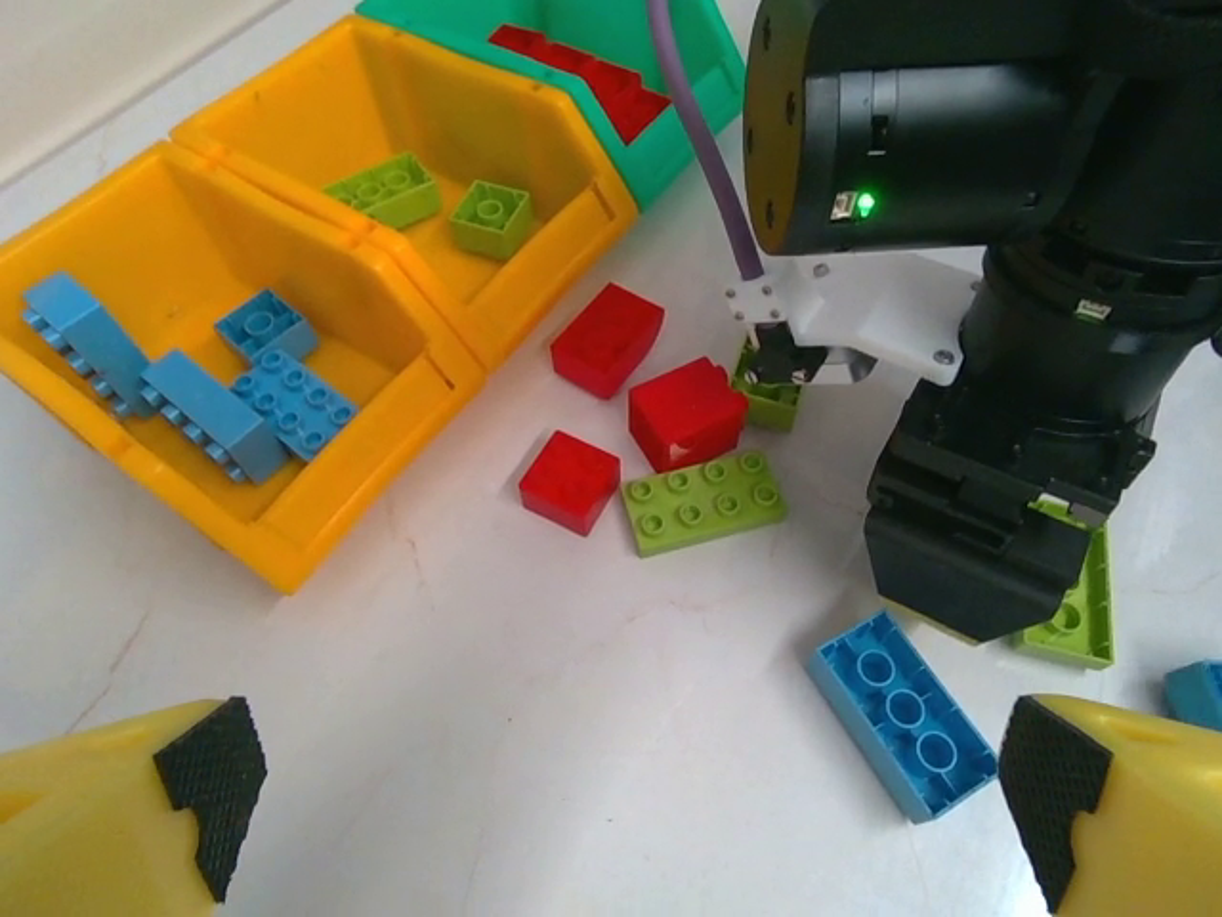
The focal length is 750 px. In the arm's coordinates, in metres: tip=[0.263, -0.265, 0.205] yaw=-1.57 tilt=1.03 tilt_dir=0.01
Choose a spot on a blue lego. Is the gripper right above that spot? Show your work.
Blue lego: at (73, 323)
Spot straight below the gripper: (638, 869)
Gap right in the picture ≈ -0.220 m
Gap up in the picture ≈ 0.186 m
Picture right, in the arm's axes = (cos(yaw), sin(yaw)) = (cos(-1.57), sin(-1.57)) = (0.001, -1.000)
Picture up, in the arm's axes = (-sin(yaw), cos(yaw)) = (1.000, 0.001)
Move = gap right × picture right + gap up × picture up = -0.220 × (0.001, -1.000) + 0.186 × (1.000, 0.001) = (0.186, 0.220) m
Target = tip + move = (0.263, -0.265) + (0.186, 0.220) = (0.449, -0.045) m
Distance to move = √(0.186² + 0.220²) = 0.288 m
Lined up (within 0.02 m)? 0.288 ≥ 0.02, so no
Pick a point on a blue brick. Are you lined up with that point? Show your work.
Blue brick: at (930, 759)
Spot straight below the gripper: (638, 869)
Gap right in the picture ≈ 0.100 m
Gap up in the picture ≈ 0.030 m
Picture right, in the arm's axes = (cos(yaw), sin(yaw)) = (cos(-1.57), sin(-1.57)) = (0.001, -1.000)
Picture up, in the arm's axes = (-sin(yaw), cos(yaw)) = (1.000, 0.001)
Move = gap right × picture right + gap up × picture up = 0.100 × (0.001, -1.000) + 0.030 × (1.000, 0.001) = (0.030, -0.100) m
Target = tip + move = (0.263, -0.265) + (0.030, -0.100) = (0.293, -0.365) m
Distance to move = √(0.030² + (-0.100)²) = 0.104 m
Lined up (within 0.02 m)? 0.104 ≥ 0.02, so no
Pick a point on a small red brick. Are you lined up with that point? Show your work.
Small red brick: at (569, 482)
Spot straight below the gripper: (638, 869)
Gap right in the picture ≈ -0.025 m
Gap up in the picture ≈ 0.138 m
Picture right, in the arm's axes = (cos(yaw), sin(yaw)) = (cos(-1.57), sin(-1.57)) = (0.001, -1.000)
Picture up, in the arm's axes = (-sin(yaw), cos(yaw)) = (1.000, 0.001)
Move = gap right × picture right + gap up × picture up = -0.025 × (0.001, -1.000) + 0.138 × (1.000, 0.001) = (0.138, 0.025) m
Target = tip + move = (0.263, -0.265) + (0.138, 0.025) = (0.401, -0.240) m
Distance to move = √(0.138² + 0.025²) = 0.140 m
Lined up (within 0.02 m)? 0.140 ≥ 0.02, so no
